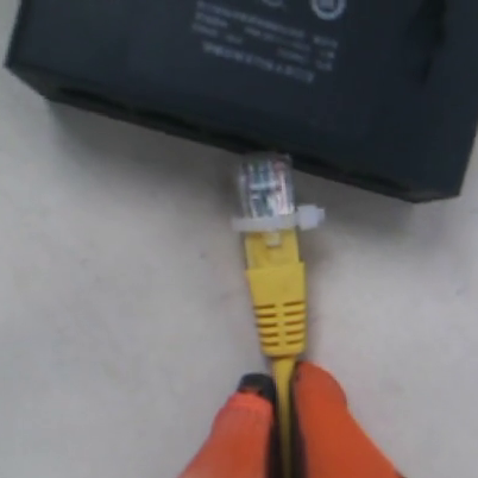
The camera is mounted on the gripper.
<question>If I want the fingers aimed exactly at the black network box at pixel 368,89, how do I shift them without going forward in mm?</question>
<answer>Right 14 millimeters; up 66 millimeters.</answer>
